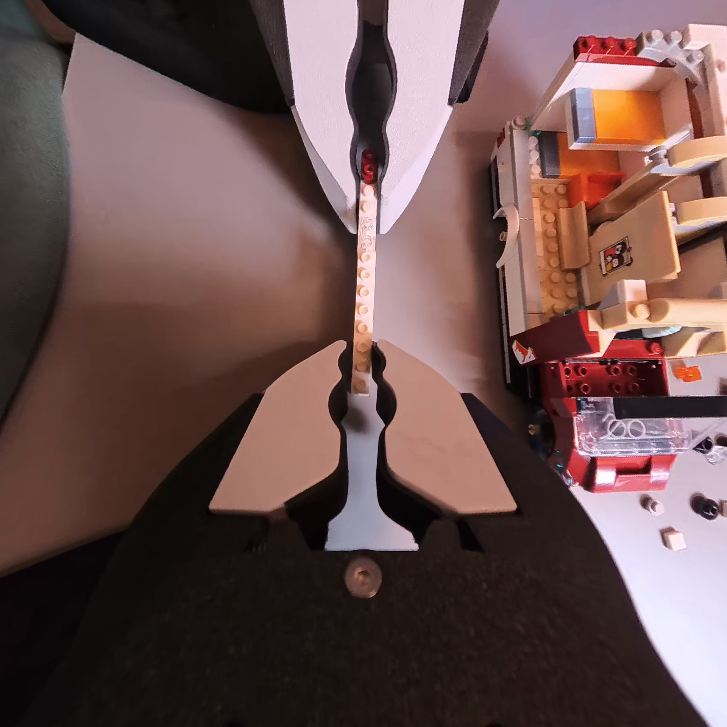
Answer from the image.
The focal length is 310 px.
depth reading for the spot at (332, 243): 171 millimetres
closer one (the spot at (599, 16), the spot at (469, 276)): the spot at (469, 276)
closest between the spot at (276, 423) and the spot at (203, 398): the spot at (276, 423)
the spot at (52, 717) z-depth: 39 millimetres
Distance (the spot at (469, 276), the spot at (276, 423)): 140 millimetres
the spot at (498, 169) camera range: 173 millimetres
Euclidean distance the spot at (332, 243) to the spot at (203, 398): 108 millimetres
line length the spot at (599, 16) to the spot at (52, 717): 372 millimetres
